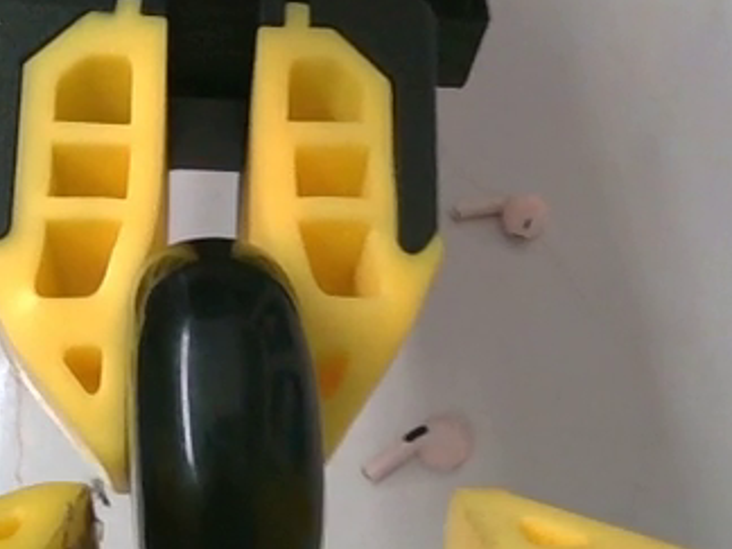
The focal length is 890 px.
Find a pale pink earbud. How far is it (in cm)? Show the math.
Pixel: (439, 441)
Edge pixels: (380, 453), (469, 440)
Span in pixels = √((469 − 380)² + (453 − 440)²) = 90 px
Physical span ≈ 2.8 cm
Depth = focal length × physical span / span in pixels = 890 × 2.8 / 90 = 27.7 cm
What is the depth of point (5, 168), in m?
0.118
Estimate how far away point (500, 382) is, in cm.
29.0
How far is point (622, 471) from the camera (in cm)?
27.1
